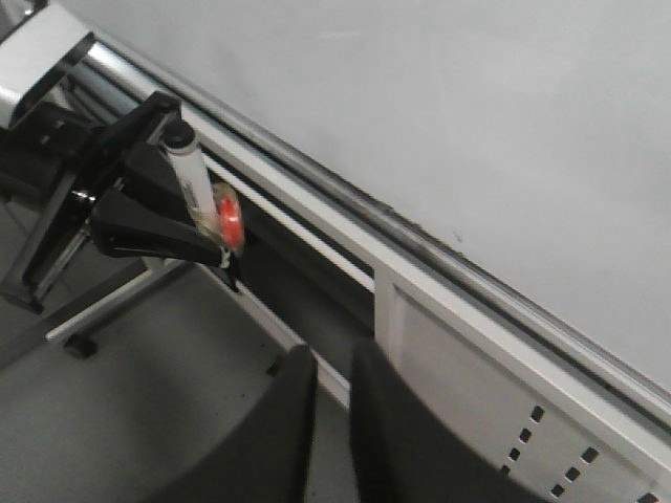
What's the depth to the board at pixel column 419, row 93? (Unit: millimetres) roughly 265 millimeters
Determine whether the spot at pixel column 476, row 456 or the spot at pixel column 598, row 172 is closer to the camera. the spot at pixel column 476, row 456
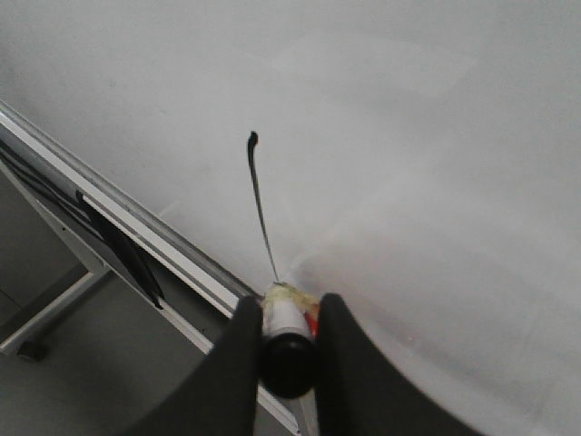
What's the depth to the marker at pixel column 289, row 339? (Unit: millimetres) roughly 92 millimeters
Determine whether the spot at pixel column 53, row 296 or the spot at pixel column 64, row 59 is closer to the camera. the spot at pixel column 64, row 59
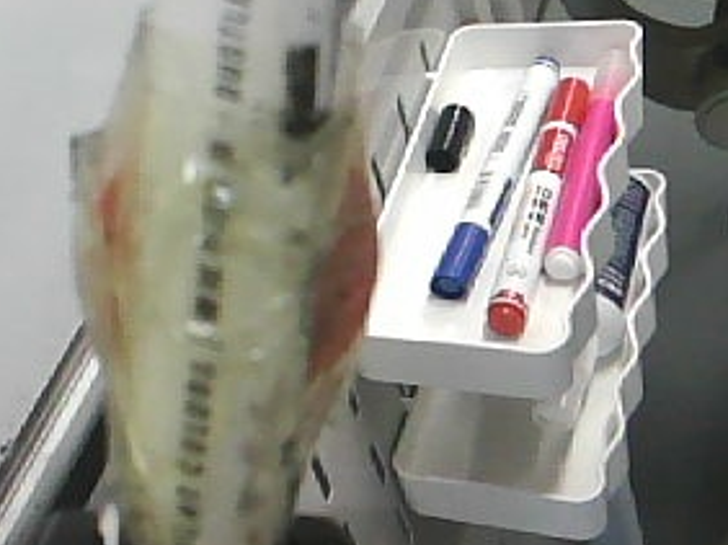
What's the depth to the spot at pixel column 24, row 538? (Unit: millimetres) roughly 284 millimeters
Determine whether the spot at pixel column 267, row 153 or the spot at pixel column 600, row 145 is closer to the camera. the spot at pixel column 267, row 153
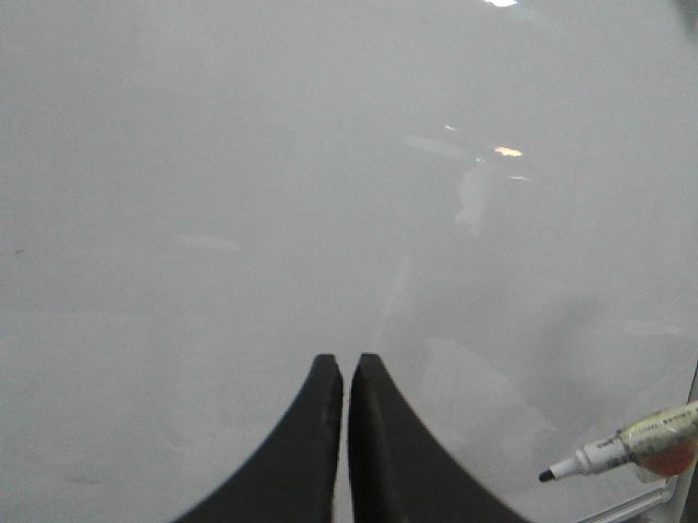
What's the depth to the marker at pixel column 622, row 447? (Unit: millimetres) roughly 275 millimeters
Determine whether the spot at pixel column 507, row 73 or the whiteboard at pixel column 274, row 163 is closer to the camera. the whiteboard at pixel column 274, row 163
